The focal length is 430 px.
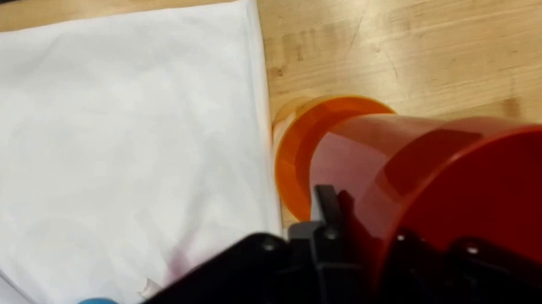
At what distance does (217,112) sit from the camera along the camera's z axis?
0.40m

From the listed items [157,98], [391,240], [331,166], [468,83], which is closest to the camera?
[391,240]

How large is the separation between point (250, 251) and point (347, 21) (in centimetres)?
32.5

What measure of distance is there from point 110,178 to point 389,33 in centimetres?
29.2

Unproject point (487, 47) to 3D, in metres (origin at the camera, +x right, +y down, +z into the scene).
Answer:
(0.204, -0.098, 0.411)

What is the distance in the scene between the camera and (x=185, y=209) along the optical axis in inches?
16.16

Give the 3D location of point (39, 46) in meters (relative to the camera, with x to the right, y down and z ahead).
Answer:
(-0.199, -0.091, 0.371)

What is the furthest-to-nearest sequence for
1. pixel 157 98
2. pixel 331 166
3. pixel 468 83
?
pixel 468 83 > pixel 157 98 > pixel 331 166

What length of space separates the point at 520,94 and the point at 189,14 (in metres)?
0.32

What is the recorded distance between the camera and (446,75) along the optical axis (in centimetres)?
41.3

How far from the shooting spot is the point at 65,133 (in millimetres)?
388

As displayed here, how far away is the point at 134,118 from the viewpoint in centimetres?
39.1

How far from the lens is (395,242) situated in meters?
0.12

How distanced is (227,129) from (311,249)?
0.29 m

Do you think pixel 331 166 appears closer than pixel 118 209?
Yes

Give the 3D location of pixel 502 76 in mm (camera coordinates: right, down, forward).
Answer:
(222, -73, 418)

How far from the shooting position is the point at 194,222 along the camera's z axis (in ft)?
1.36

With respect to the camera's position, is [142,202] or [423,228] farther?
[142,202]

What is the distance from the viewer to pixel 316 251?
0.12m

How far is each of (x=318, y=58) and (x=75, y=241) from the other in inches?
11.42

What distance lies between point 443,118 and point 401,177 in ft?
1.06

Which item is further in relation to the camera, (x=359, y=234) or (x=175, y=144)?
(x=175, y=144)

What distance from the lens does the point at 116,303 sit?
422mm
